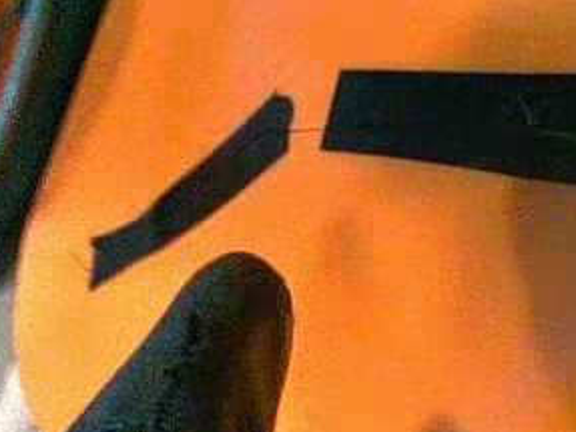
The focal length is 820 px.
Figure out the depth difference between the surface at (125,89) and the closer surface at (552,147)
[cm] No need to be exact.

By about 14cm.

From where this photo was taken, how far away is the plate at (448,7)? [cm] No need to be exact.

Approximately 13cm.

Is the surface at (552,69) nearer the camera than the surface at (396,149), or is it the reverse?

The nearer one is the surface at (552,69).

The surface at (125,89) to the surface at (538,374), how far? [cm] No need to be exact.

Roughly 18cm.

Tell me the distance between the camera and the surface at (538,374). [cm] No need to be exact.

It's 10cm away.

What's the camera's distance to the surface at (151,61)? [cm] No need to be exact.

That's 24cm.

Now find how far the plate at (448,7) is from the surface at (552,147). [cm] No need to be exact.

I get 4cm.

